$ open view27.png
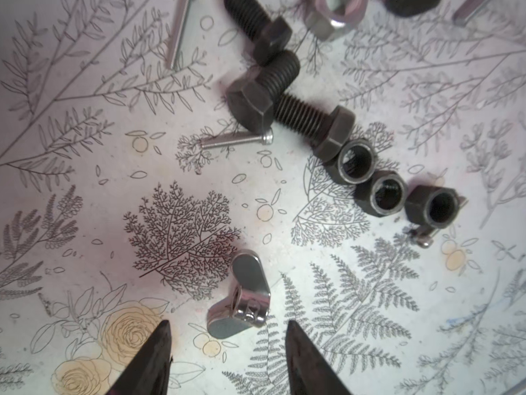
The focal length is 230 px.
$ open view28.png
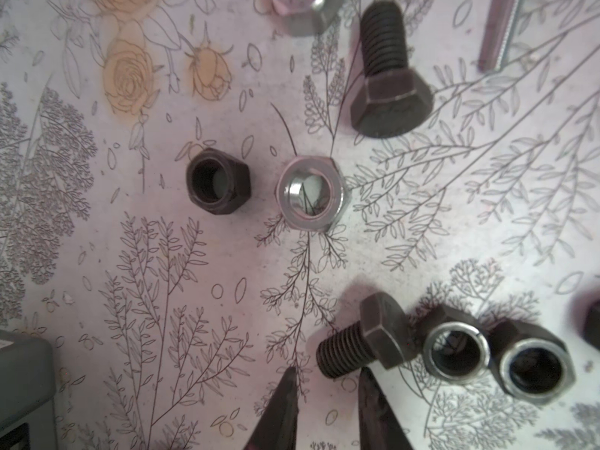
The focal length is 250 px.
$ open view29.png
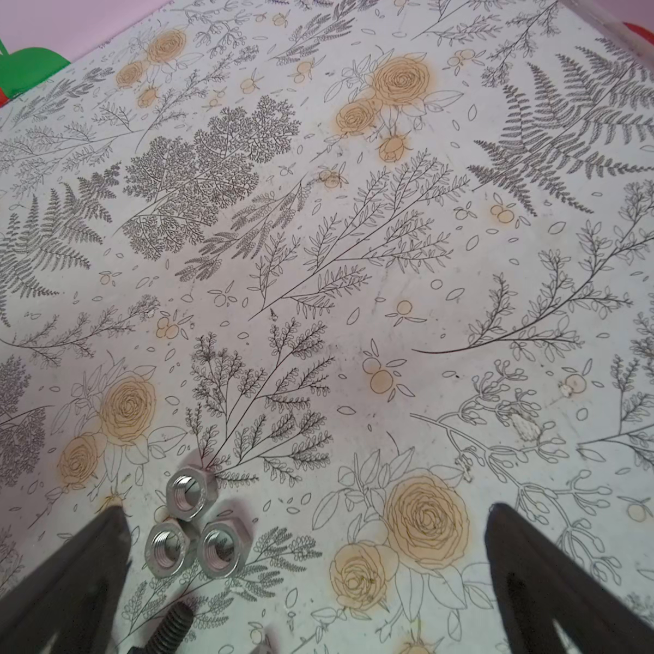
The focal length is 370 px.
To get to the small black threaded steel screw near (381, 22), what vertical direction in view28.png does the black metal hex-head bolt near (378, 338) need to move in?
Up

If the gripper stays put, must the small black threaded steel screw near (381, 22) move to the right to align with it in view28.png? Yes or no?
No

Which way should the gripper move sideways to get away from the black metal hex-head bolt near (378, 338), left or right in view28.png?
Left

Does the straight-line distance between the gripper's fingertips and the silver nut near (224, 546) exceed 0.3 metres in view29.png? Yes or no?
No

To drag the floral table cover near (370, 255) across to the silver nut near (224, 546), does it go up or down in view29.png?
Down

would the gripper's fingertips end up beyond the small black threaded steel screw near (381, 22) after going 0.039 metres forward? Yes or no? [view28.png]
Yes

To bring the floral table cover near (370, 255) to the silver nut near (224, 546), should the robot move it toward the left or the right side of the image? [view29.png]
Left

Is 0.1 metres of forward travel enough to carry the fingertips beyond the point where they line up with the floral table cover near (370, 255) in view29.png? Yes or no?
No

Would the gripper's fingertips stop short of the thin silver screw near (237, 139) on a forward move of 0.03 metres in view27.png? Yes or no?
Yes

